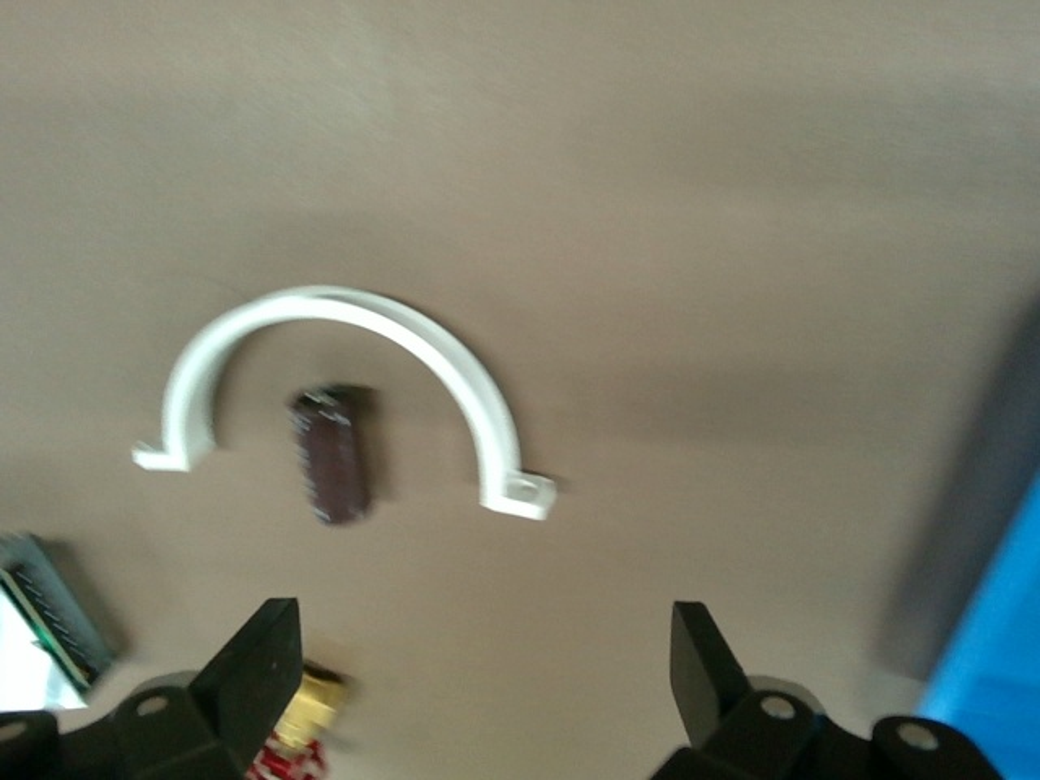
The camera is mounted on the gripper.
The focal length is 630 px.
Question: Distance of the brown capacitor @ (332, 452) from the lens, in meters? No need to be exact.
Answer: 0.28

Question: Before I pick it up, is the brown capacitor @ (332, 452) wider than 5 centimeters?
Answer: nope

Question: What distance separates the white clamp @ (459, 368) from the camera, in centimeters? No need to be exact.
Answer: 26

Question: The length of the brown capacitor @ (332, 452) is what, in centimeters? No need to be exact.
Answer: 6

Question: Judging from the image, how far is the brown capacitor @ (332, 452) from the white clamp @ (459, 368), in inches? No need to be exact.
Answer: 3

